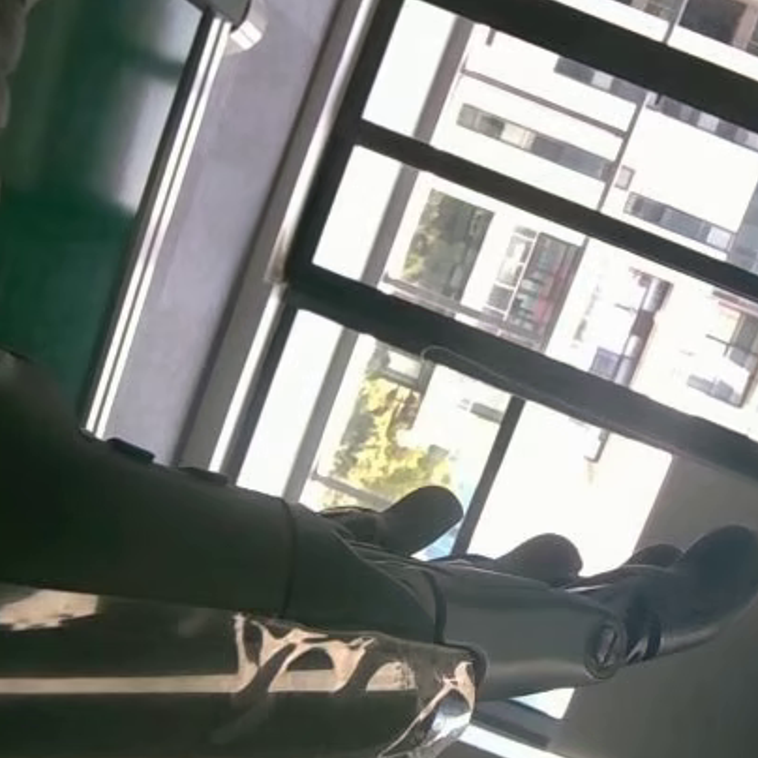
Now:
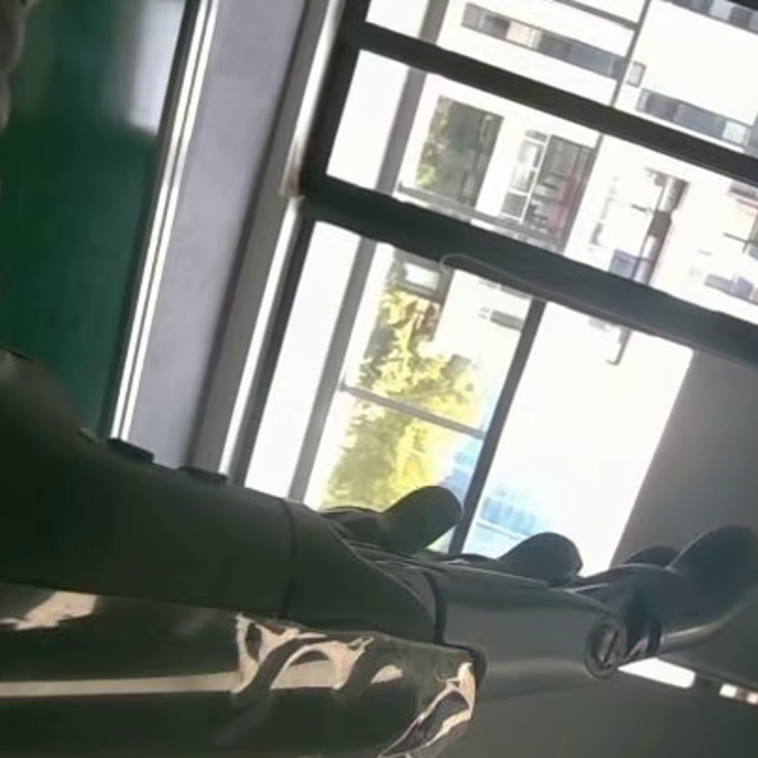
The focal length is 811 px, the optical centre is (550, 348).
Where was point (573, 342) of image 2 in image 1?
[552, 438]
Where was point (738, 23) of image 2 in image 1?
[724, 135]
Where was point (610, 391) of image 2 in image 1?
[587, 491]
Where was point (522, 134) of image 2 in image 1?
[511, 230]
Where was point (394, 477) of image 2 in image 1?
hidden
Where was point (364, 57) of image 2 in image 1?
[358, 151]
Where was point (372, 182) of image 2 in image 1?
[358, 273]
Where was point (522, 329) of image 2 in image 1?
[502, 422]
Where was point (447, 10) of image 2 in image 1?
[443, 110]
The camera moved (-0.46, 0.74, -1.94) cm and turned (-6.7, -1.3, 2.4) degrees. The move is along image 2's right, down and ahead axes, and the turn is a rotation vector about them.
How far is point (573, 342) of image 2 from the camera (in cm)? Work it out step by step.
Match in image 1: (552, 438)
Lens distortion: small
With the camera's turn undone = (552, 438) rotated by (6.7, 1.3, -2.4) degrees = (572, 342)
Parallax in x = 572 - 573 = -1 px, too small to triangulate
Estimated depth ~ 274.8 cm
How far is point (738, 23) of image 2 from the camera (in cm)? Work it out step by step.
Match in image 1: (724, 135)
Lens distortion: small
With the camera's turn undone = (724, 135) rotated by (6.7, 1.3, -2.4) degrees = (739, 21)
Parallax in y = 21 - 23 = -2 px, too small to triangulate
Estimated depth ~ 240.9 cm
